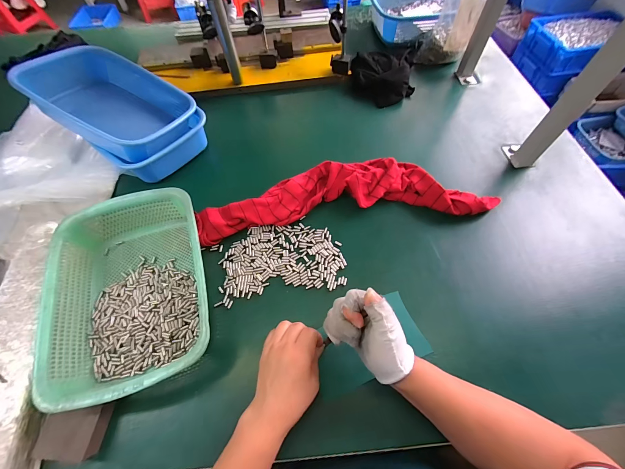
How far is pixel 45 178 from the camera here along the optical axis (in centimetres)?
58.6

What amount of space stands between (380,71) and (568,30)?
1099 millimetres

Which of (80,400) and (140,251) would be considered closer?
(80,400)

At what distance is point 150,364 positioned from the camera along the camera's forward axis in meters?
0.400

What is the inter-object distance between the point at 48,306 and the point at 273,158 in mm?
613

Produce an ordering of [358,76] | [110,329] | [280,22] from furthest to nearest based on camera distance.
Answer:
[280,22], [358,76], [110,329]

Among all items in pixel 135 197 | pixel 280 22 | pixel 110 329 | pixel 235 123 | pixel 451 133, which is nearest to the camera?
pixel 110 329

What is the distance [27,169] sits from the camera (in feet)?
1.950

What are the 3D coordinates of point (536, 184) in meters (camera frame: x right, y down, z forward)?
(0.441, -0.097, 0.536)

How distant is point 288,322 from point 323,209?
233 millimetres

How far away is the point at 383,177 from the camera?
521mm

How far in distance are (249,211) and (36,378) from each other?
355 millimetres

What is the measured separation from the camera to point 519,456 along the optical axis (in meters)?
0.286

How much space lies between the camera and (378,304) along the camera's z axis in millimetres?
306

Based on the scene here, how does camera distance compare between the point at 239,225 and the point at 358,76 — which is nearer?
the point at 239,225

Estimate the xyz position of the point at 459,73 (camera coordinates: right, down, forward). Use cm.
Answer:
(38.0, -41.5, 70.3)

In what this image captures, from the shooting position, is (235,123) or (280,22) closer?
(235,123)

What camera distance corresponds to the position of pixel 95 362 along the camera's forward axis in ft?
1.314

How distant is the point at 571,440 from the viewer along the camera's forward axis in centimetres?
29.6

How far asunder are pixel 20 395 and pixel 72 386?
7.1 cm

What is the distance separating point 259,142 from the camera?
80.9 centimetres

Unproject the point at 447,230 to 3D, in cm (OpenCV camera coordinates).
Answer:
(24.7, -0.7, 50.0)

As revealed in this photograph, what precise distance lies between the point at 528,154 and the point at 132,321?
0.759m
